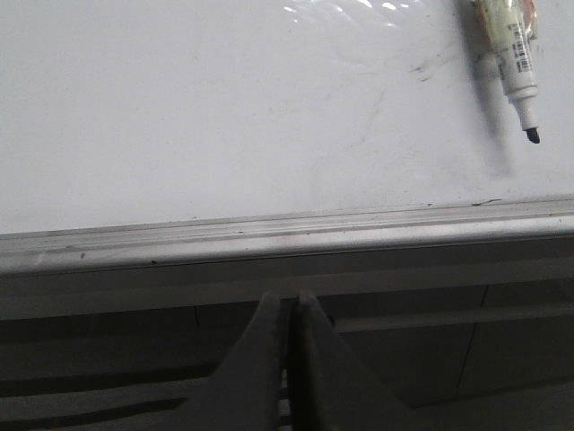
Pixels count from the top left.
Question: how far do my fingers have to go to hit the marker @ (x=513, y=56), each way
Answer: right 11.2 cm; up 6.0 cm; forward 12.9 cm

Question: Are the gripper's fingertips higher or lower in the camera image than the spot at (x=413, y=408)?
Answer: higher

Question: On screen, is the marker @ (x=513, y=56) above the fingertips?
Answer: yes

